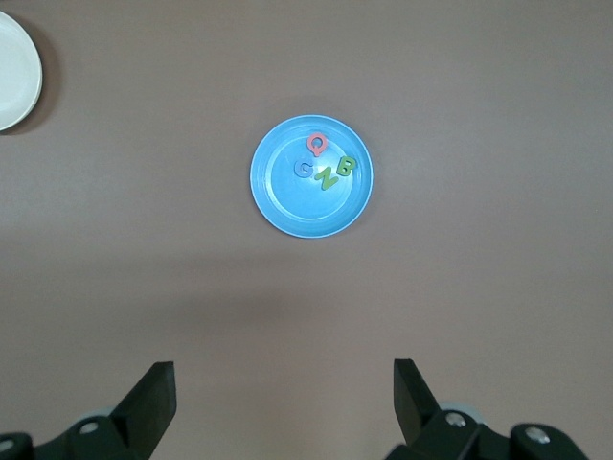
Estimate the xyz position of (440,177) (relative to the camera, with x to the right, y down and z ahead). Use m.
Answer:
(0.219, -0.090, 0.618)

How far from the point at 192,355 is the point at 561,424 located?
2.179 ft

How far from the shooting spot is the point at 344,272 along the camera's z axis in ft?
2.082

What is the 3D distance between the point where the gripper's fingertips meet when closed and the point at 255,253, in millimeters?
479

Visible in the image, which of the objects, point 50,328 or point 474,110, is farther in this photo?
point 50,328

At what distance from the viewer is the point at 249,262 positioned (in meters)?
0.637

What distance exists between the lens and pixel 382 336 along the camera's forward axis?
2.107ft

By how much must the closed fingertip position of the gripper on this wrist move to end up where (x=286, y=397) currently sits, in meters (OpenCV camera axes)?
(-0.028, 0.234, 0.491)

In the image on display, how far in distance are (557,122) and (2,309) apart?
1009mm

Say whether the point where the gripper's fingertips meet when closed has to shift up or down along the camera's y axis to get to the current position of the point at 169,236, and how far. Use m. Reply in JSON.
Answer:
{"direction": "up", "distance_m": 0.052}

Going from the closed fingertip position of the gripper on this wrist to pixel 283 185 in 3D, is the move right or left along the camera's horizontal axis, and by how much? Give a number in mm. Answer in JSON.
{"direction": "left", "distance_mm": 32}

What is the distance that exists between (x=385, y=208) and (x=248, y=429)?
0.463 metres

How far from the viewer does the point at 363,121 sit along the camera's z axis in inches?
24.13

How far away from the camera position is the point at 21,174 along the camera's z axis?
0.633 metres

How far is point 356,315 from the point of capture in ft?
2.101

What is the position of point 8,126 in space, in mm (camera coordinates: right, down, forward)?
(-493, -171, 602)

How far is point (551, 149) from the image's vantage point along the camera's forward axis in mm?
610

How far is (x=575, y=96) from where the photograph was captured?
60.1cm

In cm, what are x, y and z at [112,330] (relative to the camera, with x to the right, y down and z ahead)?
(-34.8, 17.5, 65.2)

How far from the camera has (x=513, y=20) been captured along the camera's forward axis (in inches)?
23.41

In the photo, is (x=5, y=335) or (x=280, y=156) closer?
(x=280, y=156)

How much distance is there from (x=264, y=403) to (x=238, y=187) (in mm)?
385

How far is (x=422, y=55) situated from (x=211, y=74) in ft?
1.147

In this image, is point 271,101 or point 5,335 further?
point 5,335

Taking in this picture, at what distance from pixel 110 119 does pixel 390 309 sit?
1.887 ft
